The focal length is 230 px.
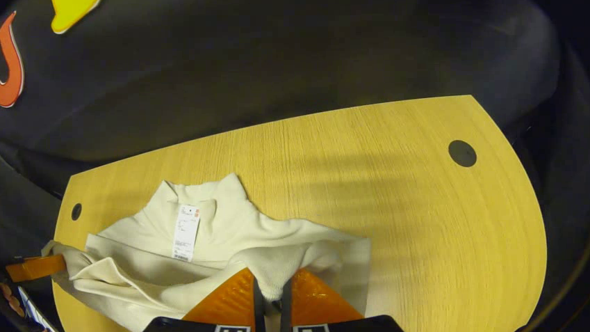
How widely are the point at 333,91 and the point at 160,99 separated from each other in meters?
0.307

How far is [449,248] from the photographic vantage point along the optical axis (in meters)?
0.230

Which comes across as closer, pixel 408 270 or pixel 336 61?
pixel 408 270

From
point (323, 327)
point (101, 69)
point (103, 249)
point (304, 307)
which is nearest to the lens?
point (323, 327)

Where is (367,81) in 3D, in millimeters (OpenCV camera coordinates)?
(129, -167, 349)

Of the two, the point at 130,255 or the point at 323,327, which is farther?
the point at 130,255

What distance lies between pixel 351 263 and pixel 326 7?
1.229 feet

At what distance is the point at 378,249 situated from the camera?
0.843 feet

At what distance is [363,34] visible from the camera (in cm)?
26.4

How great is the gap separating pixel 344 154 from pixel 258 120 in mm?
177

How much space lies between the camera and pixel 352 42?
278 millimetres

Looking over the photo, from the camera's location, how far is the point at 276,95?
362 mm

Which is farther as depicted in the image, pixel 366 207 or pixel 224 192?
pixel 224 192

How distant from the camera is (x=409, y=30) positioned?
0.249m

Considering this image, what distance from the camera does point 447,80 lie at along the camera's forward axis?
34.2cm

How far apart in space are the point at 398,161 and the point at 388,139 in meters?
0.051

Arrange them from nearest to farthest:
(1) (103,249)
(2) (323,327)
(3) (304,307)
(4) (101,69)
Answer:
(2) (323,327)
(3) (304,307)
(4) (101,69)
(1) (103,249)

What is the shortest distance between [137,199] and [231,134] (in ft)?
0.803

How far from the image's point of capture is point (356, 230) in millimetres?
278

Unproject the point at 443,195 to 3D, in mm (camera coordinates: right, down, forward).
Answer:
(222, 46, 273)

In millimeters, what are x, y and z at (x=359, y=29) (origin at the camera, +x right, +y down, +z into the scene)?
(99, -222, 255)

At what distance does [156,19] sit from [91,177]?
1.720 feet

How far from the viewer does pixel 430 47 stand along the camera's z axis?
275 mm
